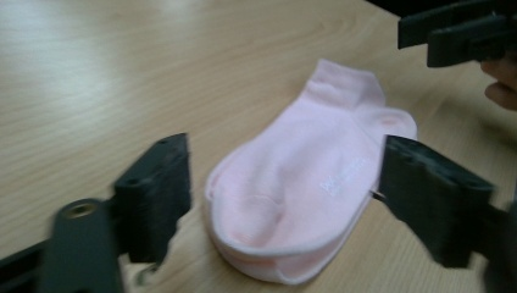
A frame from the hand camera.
Input: Would the soft pink knit sock at <289, 186> make it through a 20 centimeters-wide passage?
Output: Yes
Input: Depth estimate for the soft pink knit sock at <289, 186>, please. [centimeters]
Output: 14.4 centimeters
